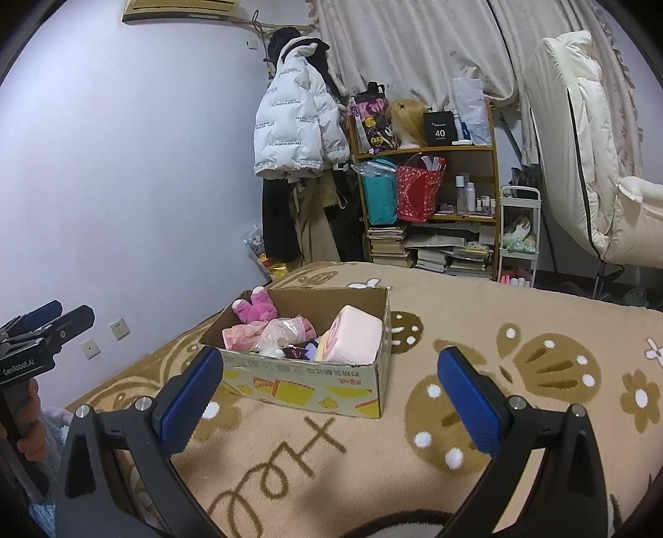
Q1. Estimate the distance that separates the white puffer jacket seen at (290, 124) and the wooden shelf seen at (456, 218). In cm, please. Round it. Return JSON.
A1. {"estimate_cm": 84}

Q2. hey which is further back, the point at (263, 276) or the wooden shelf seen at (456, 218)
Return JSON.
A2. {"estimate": "point at (263, 276)"}

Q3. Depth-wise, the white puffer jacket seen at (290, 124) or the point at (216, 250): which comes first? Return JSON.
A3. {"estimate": "white puffer jacket seen at (290, 124)"}

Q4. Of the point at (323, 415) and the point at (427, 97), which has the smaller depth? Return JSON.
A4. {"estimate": "point at (323, 415)"}

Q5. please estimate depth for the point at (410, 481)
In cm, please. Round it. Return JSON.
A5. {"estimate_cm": 20}

